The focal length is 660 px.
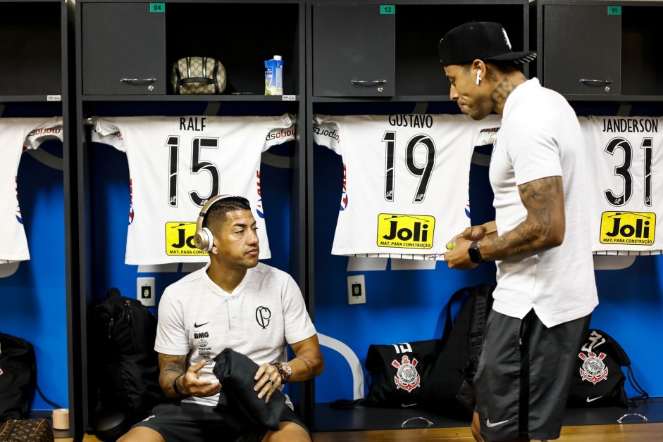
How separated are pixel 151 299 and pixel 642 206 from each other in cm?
247

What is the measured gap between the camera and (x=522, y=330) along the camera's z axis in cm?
171

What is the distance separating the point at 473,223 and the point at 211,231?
1.59 metres

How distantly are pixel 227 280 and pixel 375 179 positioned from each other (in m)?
0.98

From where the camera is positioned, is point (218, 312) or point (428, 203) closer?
point (218, 312)

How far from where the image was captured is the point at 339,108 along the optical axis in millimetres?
3275

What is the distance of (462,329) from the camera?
10.6ft

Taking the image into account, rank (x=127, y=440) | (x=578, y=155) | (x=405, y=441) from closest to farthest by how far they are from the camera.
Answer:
(x=578, y=155) → (x=127, y=440) → (x=405, y=441)

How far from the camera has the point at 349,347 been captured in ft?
11.2

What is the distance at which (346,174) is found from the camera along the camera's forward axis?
121 inches

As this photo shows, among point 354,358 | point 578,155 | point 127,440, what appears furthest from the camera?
point 354,358

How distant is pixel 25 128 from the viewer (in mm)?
2994

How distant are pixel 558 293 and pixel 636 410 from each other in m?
1.90

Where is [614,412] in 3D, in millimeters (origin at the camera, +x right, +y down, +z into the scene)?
(1346, 915, 3125)

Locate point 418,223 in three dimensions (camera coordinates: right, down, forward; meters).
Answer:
(0.41, 0.01, 3.09)

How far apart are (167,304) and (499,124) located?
1.72 metres

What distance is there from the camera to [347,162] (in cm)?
307

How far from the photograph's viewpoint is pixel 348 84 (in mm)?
2887

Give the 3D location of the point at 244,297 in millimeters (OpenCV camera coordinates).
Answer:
(-315, 278, 2385)

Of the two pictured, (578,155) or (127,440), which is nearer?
(578,155)

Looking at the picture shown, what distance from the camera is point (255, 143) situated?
9.96 ft

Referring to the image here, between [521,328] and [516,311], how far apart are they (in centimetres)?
4
